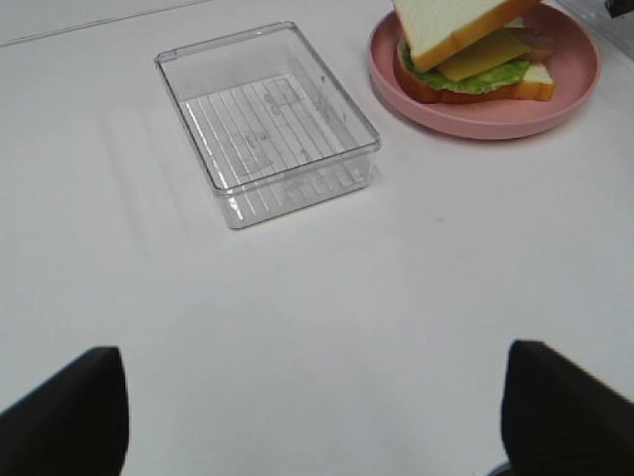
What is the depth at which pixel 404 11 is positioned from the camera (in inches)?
22.14

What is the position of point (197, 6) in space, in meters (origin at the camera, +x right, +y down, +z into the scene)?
(-0.134, -0.259, 0.688)

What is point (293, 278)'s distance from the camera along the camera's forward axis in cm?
44.4

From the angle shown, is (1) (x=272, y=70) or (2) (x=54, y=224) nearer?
(2) (x=54, y=224)

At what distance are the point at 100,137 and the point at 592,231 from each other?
415mm

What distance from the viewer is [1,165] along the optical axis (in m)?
0.53

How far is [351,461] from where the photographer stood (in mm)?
359

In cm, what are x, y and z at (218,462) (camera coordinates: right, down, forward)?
(-5.7, 12.9, 36.0)

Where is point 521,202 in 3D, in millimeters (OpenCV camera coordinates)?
(161, -28, 488)

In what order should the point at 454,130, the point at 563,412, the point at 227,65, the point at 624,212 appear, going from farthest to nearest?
1. the point at 227,65
2. the point at 454,130
3. the point at 624,212
4. the point at 563,412

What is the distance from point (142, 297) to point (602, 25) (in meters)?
0.53

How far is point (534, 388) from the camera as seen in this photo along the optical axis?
107mm

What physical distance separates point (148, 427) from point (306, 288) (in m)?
0.14

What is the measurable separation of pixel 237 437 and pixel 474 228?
9.15 inches

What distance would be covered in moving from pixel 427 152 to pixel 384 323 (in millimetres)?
178

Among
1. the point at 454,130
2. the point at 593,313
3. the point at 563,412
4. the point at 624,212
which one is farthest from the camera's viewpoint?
the point at 454,130

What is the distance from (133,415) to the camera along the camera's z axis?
0.38m

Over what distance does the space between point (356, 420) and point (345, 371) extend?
3.3cm

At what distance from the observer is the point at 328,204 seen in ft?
1.61

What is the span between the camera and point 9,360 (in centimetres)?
40.6

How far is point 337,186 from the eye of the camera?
488 millimetres

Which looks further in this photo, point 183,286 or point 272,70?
point 272,70

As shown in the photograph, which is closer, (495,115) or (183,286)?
(183,286)
